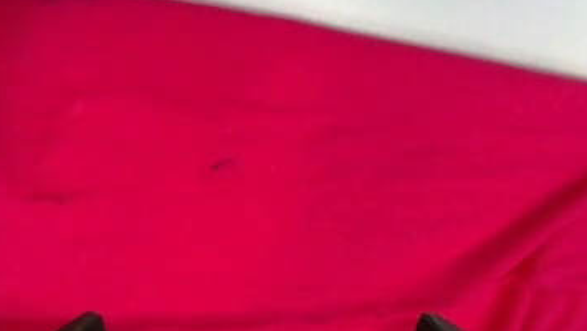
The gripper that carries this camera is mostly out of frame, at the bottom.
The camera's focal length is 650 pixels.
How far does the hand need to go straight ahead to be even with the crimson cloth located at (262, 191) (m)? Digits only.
0.152
